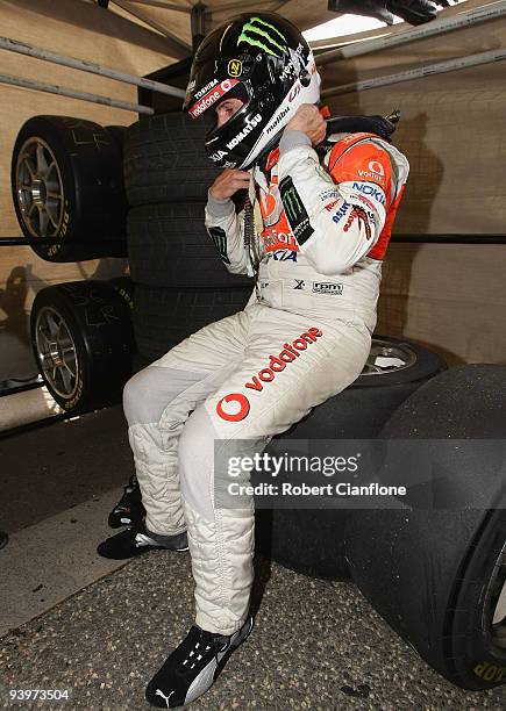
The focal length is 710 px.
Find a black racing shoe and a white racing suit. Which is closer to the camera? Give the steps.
Black racing shoe: at (193, 666), depth ≈ 125.5 cm
White racing suit: at (264, 347), depth ≈ 139.0 cm
Depths: 125.5 < 139.0
Answer: black racing shoe
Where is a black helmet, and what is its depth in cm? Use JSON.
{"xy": [254, 80], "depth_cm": 142.1}
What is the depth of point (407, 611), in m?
1.201
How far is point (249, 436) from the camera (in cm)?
128.0
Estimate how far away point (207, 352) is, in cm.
157.5
